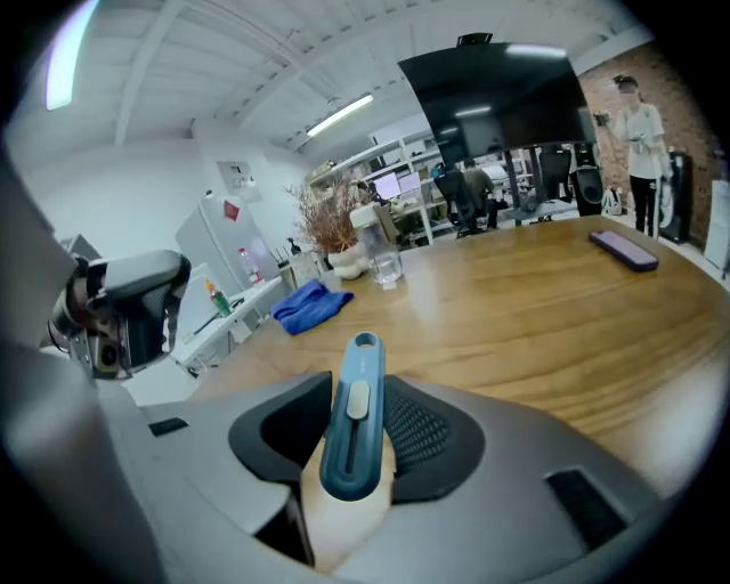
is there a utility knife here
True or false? true
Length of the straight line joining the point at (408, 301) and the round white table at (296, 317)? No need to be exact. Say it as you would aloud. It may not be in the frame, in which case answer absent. absent
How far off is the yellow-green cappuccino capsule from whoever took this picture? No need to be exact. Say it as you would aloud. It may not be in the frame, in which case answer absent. absent
